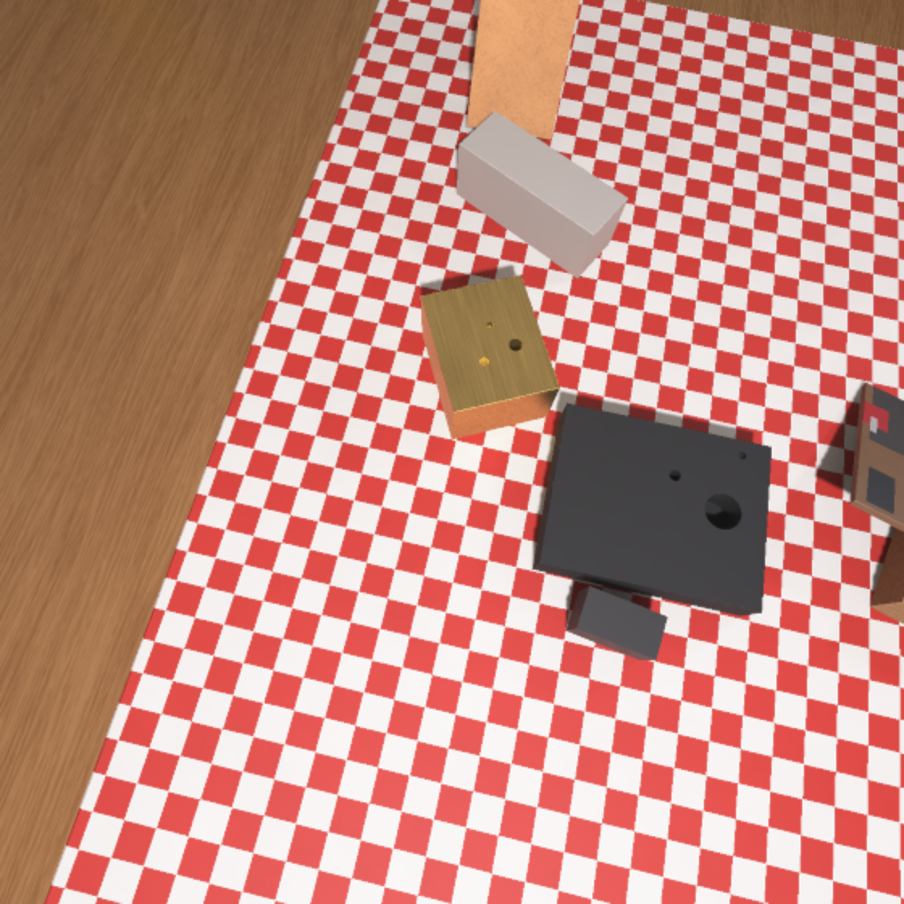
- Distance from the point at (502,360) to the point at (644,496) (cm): 14.4 centimetres
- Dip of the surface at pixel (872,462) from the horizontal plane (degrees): 20 deg
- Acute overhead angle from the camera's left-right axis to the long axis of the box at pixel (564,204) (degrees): 40 deg
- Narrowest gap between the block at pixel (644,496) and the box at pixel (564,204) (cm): 13.5 centimetres
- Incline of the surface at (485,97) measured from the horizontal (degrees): 64 deg
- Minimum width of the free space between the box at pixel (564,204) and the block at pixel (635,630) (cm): 27.2 centimetres
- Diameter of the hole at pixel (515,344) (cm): 1.0 centimetres
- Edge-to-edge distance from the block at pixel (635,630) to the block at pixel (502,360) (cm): 14.0 centimetres
